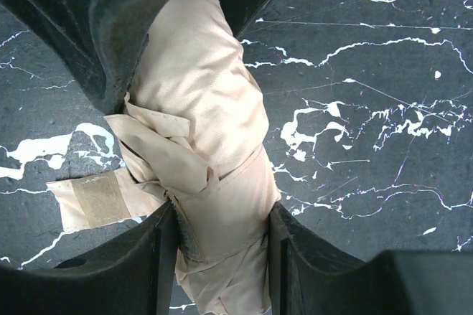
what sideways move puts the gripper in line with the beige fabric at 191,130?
0.4 inches left.
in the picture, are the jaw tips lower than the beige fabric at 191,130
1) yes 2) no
1) yes
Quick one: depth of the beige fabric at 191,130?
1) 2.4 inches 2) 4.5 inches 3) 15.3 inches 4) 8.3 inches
2) 4.5 inches
